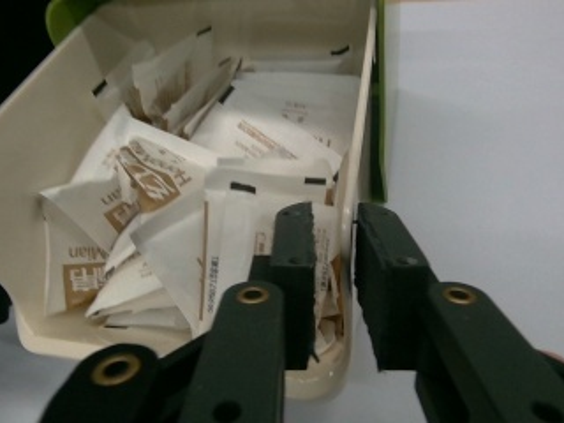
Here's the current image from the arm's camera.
Q1. How far from point 531,288 is point 157,237 (inches)? Roughly is fine. Digits only.
A1. 7

Q2. How far from point 29,173 is point 252,189 (inches)? Roughly is fine. Digits only.
A2. 4

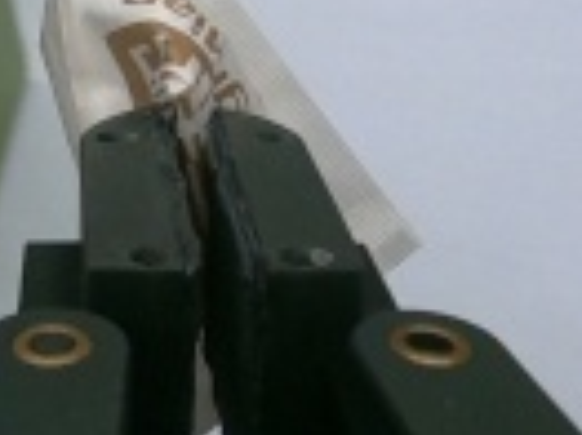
Q3. How far from point 6,11 is point 228,237 (inches)? Roughly is fine. Digits only.
A3. 9

Q4. How far from point 55,361 is point 513,184 (inches)? Roughly is fine. Digits only.
A4. 9

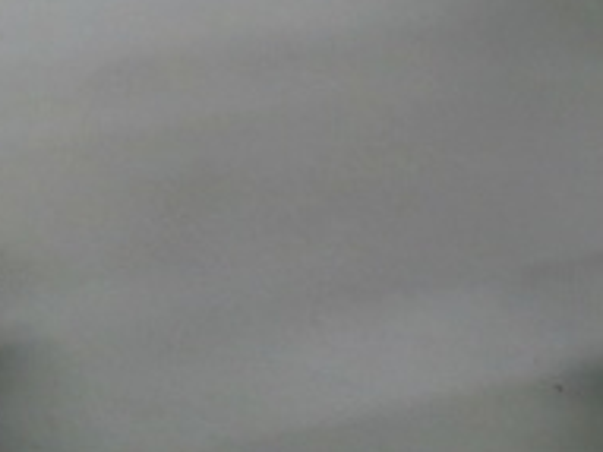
Q5. How far from point 421,222 is point 105,162 (inches)? Roughly is fine. Digits only.
A5. 3

Q6. How far from point 162,361 is point 434,115 (inches)? Roughly is fine. Digits only.
A6. 3

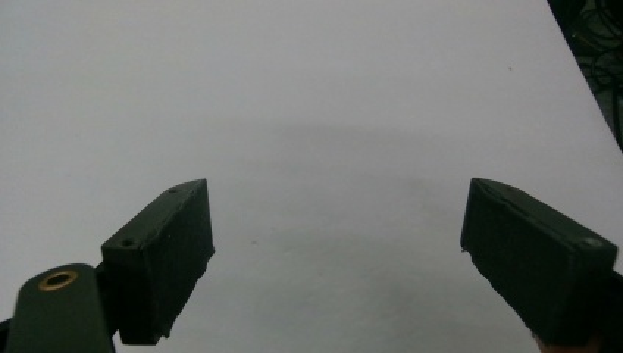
Q7. How far from point 293,314 is point 72,203 (inches)? Roughly is fine. Digits only.
A7. 5

Q8. How far from point 102,194 is point 313,97 (inches)? Roughly is fine. Digits only.
A8. 5

